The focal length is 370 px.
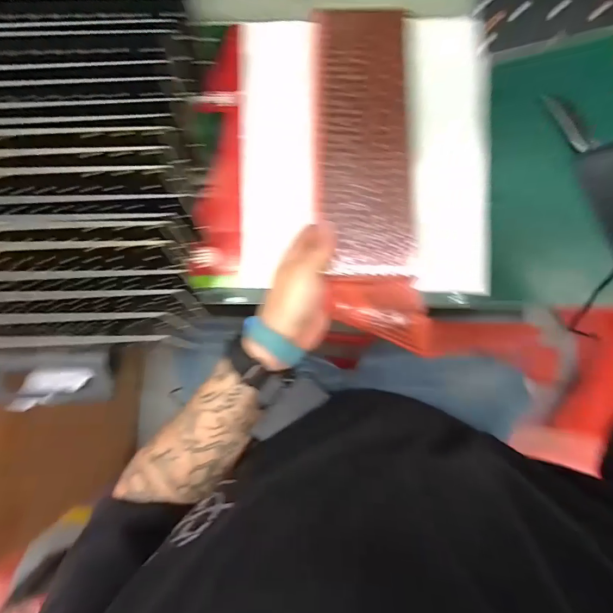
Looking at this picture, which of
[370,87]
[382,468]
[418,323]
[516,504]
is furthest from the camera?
[370,87]

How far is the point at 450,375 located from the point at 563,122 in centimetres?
33.8

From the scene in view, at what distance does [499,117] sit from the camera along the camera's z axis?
1.734 feet

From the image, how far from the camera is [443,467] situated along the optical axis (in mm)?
265

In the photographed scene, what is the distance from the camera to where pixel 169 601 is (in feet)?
0.64

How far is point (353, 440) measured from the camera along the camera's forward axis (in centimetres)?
32.6

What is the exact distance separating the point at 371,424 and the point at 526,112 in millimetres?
451

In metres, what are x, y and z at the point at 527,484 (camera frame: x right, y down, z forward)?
(0.136, 0.110, 0.237)

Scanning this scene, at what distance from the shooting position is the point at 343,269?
350 millimetres

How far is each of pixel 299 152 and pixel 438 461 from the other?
0.33 meters

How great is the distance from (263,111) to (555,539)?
42.2 cm

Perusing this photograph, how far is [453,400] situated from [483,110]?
1.228 ft

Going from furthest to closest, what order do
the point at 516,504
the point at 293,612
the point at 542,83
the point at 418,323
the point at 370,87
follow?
1. the point at 542,83
2. the point at 370,87
3. the point at 418,323
4. the point at 516,504
5. the point at 293,612

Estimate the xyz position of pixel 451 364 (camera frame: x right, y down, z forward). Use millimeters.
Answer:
(211, 84, 554)

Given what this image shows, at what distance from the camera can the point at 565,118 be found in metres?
0.40

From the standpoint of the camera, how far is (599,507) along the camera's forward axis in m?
0.22

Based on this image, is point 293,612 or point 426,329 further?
point 426,329

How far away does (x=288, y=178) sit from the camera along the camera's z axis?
405mm

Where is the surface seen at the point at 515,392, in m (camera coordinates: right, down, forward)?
(0.261, 0.108, 0.480)

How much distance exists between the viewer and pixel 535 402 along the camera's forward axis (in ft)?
1.51

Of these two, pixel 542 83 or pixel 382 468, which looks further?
pixel 542 83

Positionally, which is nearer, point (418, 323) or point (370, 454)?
point (370, 454)

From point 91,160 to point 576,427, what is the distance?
541mm
